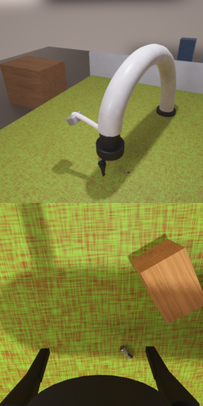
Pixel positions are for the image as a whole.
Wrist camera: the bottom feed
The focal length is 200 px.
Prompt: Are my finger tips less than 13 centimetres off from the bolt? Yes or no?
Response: yes

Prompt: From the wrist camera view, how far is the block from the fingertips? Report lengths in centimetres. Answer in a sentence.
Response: The Euclidean distance from the gripper fingertips to the block is 7.8 centimetres.

